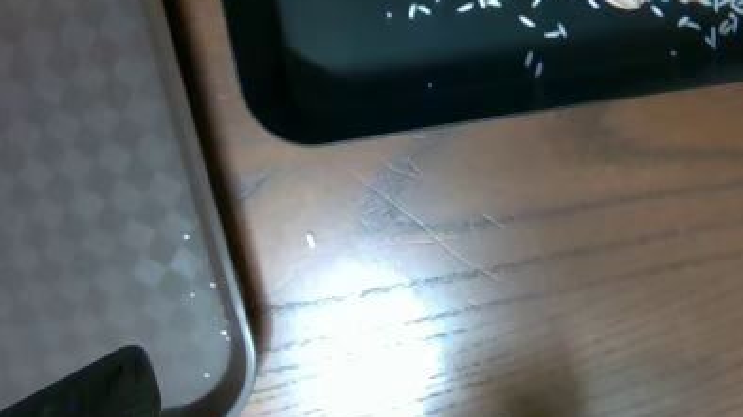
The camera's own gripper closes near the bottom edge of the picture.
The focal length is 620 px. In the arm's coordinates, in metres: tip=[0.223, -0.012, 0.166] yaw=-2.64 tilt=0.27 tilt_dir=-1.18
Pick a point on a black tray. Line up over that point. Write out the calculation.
Black tray: at (349, 74)
Going straight down, the gripper lands at: (436, 186)
Gap right in the image ≈ -0.037 m
Gap up in the image ≈ 0.049 m
Image right, in the arm's axes = (cos(yaw), sin(yaw)) = (cos(-2.64), sin(-2.64)) = (-0.877, -0.481)
Image up, in the arm's axes = (-sin(yaw), cos(yaw)) = (0.481, -0.877)
Move = gap right × image right + gap up × image up = -0.037 × (-0.877, -0.481) + 0.049 × (0.481, -0.877) = (0.056, -0.025) m
Target = tip + move = (0.223, -0.012) + (0.056, -0.025) = (0.279, -0.037) m
Length of the move = √(0.056² + (-0.025)²) = 0.061 m
Lined up before the move (within 0.02 m)? 0.061 ≥ 0.02, so no
